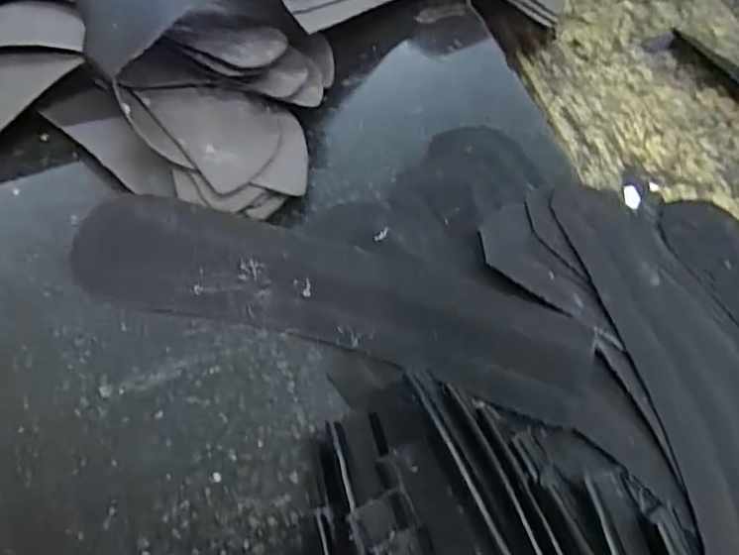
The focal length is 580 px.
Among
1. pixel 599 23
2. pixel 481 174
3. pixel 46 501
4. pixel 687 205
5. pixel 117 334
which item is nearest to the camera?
pixel 46 501

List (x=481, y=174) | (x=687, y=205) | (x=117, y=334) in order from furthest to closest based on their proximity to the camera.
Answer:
1. (x=687, y=205)
2. (x=481, y=174)
3. (x=117, y=334)

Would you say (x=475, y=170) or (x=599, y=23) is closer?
(x=475, y=170)

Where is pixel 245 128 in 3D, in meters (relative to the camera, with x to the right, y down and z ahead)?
(-0.044, -0.053, 0.207)

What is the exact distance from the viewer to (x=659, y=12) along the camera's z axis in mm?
306

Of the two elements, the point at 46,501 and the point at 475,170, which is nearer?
the point at 46,501

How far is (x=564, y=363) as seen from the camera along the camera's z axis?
179 millimetres

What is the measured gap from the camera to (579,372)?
0.581ft

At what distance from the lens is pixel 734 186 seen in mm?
261

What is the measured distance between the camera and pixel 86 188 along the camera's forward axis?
213 mm

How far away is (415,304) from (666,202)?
0.137 m

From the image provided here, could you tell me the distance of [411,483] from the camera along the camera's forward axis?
0.161 m

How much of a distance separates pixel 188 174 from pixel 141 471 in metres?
0.096

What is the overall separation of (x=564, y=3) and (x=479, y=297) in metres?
0.195

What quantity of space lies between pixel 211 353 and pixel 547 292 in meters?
0.111

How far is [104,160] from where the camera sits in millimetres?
211

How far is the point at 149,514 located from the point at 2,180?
0.133 meters

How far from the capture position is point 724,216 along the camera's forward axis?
25.2cm

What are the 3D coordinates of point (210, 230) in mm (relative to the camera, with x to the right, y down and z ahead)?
(-54, -16, 197)

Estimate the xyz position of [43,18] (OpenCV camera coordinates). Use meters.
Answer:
(-0.124, -0.098, 0.220)

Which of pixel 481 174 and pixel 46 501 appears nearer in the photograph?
pixel 46 501

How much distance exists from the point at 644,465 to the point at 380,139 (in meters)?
0.143

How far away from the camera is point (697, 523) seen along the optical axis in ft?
0.530
